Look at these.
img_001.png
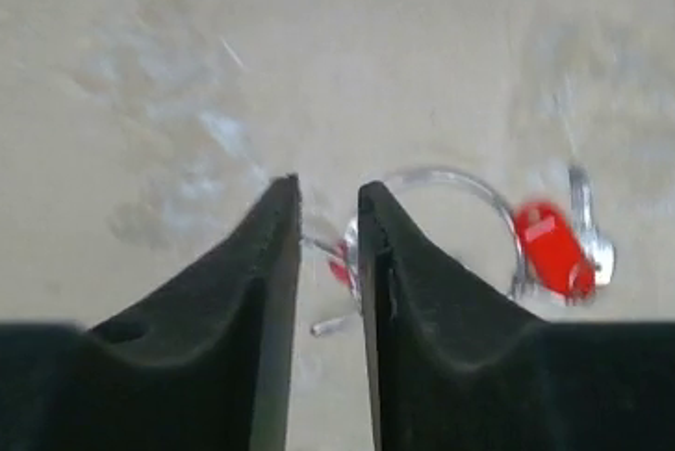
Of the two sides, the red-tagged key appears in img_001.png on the right.
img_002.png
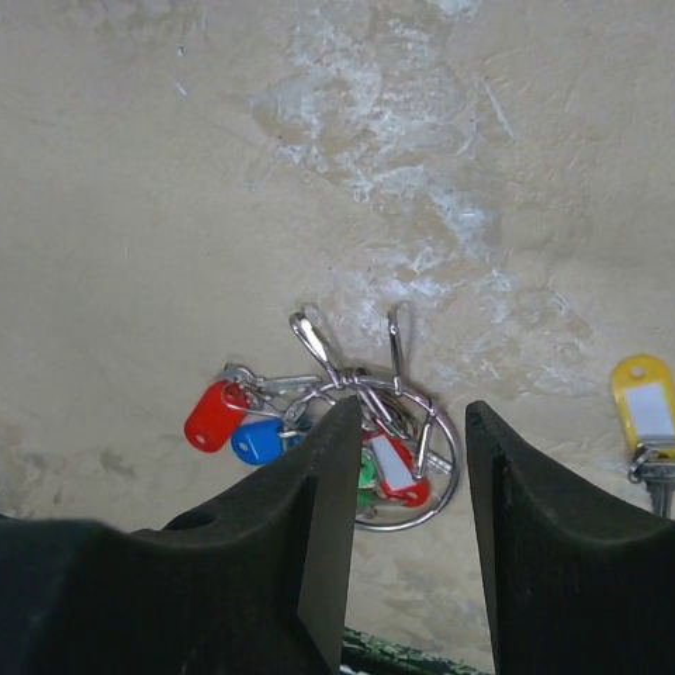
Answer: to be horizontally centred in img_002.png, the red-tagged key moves right.
